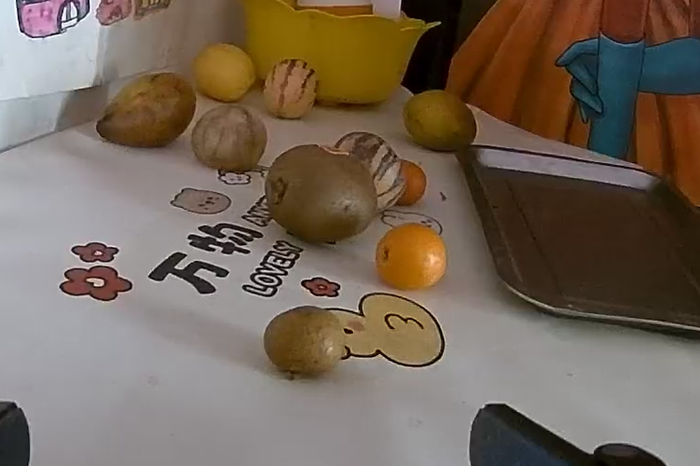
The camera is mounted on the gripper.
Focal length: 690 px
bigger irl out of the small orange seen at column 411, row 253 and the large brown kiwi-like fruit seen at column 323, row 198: the large brown kiwi-like fruit
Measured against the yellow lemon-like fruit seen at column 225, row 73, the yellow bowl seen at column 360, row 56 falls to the right in the image.
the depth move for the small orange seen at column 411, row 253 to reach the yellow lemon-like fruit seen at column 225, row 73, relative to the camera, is farther
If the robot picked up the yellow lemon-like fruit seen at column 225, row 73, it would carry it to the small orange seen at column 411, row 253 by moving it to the right in the frame.
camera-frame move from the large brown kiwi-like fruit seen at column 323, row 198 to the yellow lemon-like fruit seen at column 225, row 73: 61 mm left, 136 mm up and 281 mm forward
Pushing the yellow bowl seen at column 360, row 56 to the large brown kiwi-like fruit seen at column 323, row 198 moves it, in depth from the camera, closer
